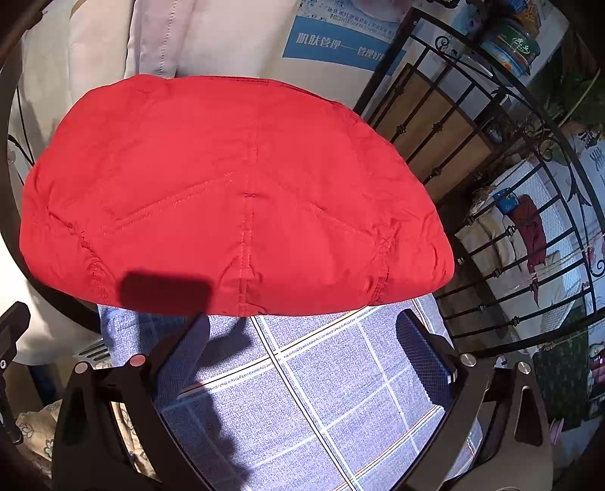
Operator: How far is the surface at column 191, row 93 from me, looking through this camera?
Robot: ~18.4 centimeters.
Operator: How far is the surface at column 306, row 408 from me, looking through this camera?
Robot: ~31.1 centimeters.
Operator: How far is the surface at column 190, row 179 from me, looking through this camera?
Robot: ~16.7 centimeters.
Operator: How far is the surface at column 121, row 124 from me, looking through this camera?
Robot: ~15.5 centimeters.
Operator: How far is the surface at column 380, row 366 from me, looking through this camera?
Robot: ~38.4 centimeters.
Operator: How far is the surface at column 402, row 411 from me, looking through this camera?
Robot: ~35.2 centimeters.
